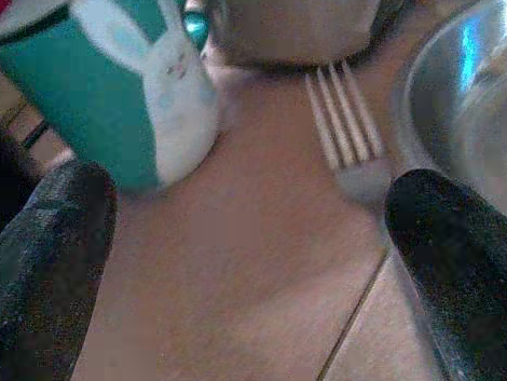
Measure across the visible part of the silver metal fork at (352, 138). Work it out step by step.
Physical size ≈ 2.7 cm
Opposite edges: (322, 150), (378, 130)
Apparent size = √((378 − 322)² + (150 − 130)²) = 59 px
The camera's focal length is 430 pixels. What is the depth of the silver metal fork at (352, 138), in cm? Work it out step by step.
Depth = focal length × physical size ÷ apparent size = 430 × 2.7 ÷ 59 = 19.7 cm
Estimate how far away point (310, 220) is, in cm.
17.6
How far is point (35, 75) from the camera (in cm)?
16.8
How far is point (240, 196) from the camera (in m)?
0.202
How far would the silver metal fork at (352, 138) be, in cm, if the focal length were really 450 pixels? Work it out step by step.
Depth = focal length × physical size ÷ apparent size = 450 × 2.7 ÷ 59 = 20.6 cm
